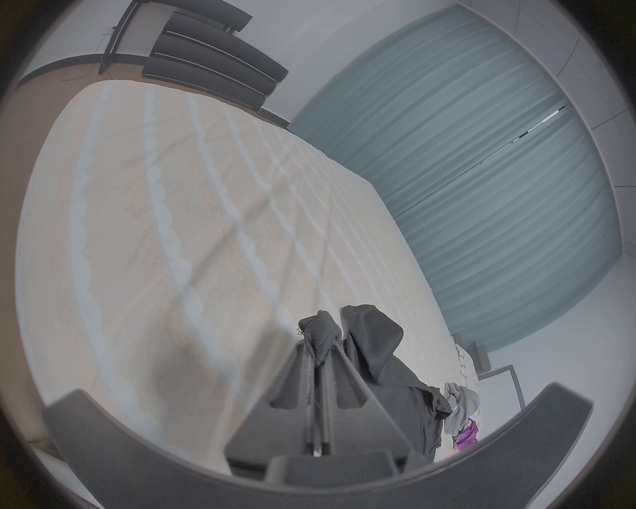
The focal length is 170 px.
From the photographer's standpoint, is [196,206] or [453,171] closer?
[196,206]

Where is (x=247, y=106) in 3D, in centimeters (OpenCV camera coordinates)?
(-71.4, -151.3, 134.1)

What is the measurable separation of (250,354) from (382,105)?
6.462 ft

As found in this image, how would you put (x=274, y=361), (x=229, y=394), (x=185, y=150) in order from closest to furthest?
1. (x=229, y=394)
2. (x=274, y=361)
3. (x=185, y=150)

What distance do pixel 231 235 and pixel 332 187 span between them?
37.5cm

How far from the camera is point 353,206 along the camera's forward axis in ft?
1.75

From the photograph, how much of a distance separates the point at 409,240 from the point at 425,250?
167 mm

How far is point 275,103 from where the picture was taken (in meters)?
1.47

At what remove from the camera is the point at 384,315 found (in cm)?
23.8

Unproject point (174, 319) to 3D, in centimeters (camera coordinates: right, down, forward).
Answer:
(-10.4, 4.8, 9.8)

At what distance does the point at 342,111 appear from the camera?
145.3 cm

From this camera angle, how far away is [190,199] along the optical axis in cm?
14.8

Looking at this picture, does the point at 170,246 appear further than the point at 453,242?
No

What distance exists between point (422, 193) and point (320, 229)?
139.0 centimetres

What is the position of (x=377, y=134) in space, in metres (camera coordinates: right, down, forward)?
(0.557, -1.110, 1.345)

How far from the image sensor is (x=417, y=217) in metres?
1.34

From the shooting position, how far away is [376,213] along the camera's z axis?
2.559ft

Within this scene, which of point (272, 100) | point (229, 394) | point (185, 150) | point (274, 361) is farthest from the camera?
point (272, 100)

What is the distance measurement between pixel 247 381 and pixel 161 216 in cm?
15.9

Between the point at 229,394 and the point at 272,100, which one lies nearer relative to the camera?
the point at 229,394

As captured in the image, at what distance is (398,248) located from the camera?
30.67 inches

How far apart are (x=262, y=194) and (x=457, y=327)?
6.443 ft

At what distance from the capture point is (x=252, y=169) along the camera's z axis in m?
0.25
